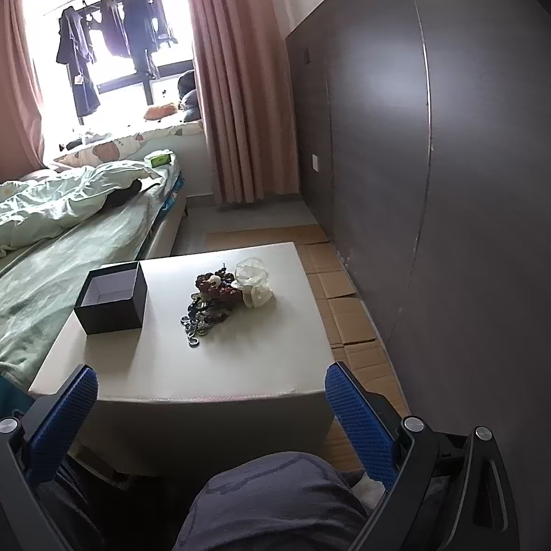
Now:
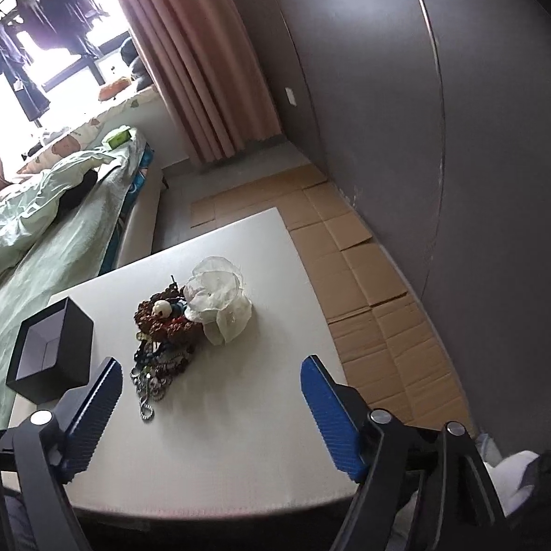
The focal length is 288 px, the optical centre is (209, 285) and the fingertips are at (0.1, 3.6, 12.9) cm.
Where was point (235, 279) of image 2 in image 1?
[265, 273]
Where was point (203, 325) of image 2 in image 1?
[242, 293]
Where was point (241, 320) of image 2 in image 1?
[264, 298]
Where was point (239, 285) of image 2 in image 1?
[266, 277]
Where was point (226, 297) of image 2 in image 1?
[258, 282]
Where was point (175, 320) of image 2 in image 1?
[223, 288]
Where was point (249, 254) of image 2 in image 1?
[272, 265]
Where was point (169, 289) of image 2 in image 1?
[220, 271]
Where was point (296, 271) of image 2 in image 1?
[303, 280]
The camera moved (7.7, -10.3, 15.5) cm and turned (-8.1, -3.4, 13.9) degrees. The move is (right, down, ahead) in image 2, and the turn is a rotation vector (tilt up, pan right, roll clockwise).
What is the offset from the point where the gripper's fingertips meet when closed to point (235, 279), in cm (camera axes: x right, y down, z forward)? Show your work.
In image 1: (265, 273)
Lens distortion: small
Without the rotation = (265, 273) rotated by (8.1, 3.4, -13.9) degrees = (274, 216)
Shift in y = 216 - 279 = -63 px
Pixels from centre = 216 - 285 = -69 px
Depth = (focal length × move down - pixels from centre × move ahead) / shift = (288 × (-10.3) - (-69) × 15.5) / (-63) = (-2966.4 - (-1069.5)) / (-63) = -1896.9 / (-63) = 30.1 cm
Right of the camera = (x - centre x) × depth / focal length = (235 - 209) × 30.1 / 288 = 2.7 cm
Down from the camera = (y - centre y) × depth / focal length = (279 - 285) × 30.1 / 288 = -0.6 cm
Offset = (right, down, depth) - fingertips = (2.7, -0.6, 30.1) - (0.1, 3.6, 12.9) = (2.6, -4.2, 17.2) cm
Between the fingers? no
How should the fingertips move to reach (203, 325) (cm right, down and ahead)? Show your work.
In image 1: (242, 293)
Lens distortion: small
Without the rotation = (242, 293) rotated by (8.1, 3.4, -13.9) degrees = (256, 242)
Shift in y = 242 - 325 = -83 px
Pixels from centre = 242 - 285 = -43 px
Depth = (focal length × move down - pixels from centre × move ahead) / shift = (288 × (-10.3) - (-43) × 15.5) / (-83) = (-2966.4 - (-666.5)) / (-83) = -2299.9 / (-83) = 27.7 cm
Right of the camera = (x - centre x) × depth / focal length = (203 - 209) × 27.7 / 288 = -0.6 cm
Down from the camera = (y - centre y) × depth / focal length = (325 - 285) × 27.7 / 288 = 3.8 cm
Offset = (right, down, depth) - fingertips = (-0.6, 3.8, 27.7) - (0.1, 3.6, 12.9) = (-0.7, 0.2, 14.8) cm
Between the fingers? no
